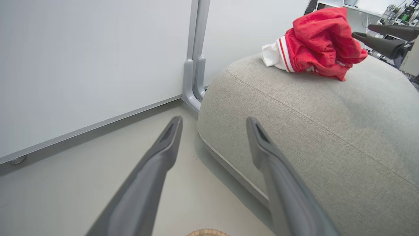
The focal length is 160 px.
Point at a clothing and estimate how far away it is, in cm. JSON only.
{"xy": [317, 39], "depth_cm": 31.7}
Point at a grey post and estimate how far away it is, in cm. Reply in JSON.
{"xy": [196, 66], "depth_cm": 68.9}
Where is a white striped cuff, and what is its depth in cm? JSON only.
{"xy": [275, 54], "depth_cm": 38.2}
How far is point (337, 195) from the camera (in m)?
0.277
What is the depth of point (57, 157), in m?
0.487
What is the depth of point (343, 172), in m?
0.268
